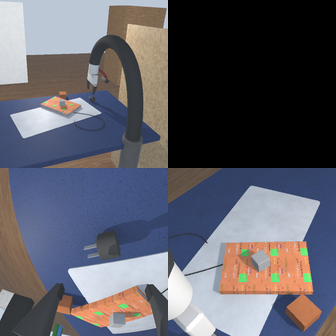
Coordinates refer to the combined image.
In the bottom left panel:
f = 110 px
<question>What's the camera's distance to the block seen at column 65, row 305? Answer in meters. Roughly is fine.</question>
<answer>It's 0.23m away.</answer>
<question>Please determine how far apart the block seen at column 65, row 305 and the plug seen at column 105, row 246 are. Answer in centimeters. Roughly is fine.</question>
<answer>About 18cm apart.</answer>
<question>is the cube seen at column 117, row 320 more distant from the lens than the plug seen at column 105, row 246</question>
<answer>Yes.</answer>
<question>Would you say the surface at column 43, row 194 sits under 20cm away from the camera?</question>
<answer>Yes.</answer>
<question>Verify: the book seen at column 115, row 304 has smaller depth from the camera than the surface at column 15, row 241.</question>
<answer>Yes.</answer>
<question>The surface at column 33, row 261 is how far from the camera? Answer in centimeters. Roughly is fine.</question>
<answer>It's about 20cm away.</answer>
